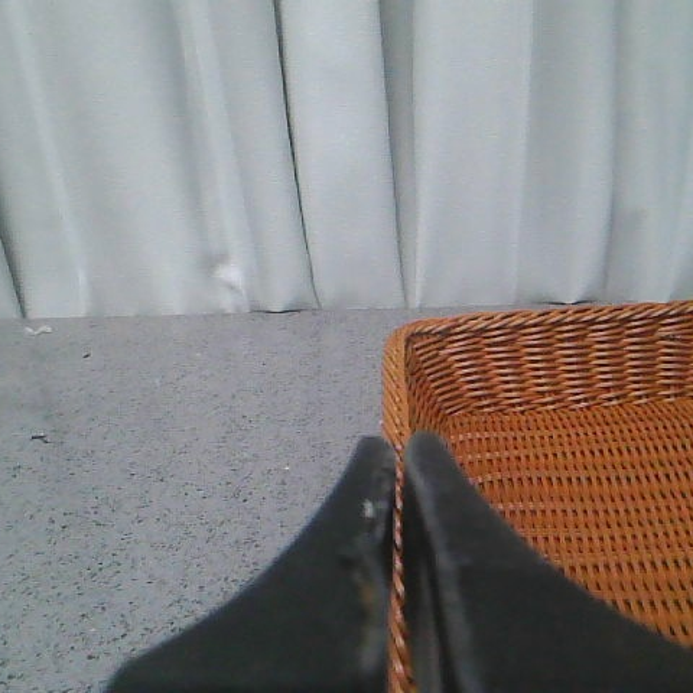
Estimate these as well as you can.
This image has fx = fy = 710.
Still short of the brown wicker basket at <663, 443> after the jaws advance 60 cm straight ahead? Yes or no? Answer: no
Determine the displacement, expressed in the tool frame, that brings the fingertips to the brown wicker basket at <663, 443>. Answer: Move 16.1 cm to the right, 14.2 cm down and 26.4 cm forward.
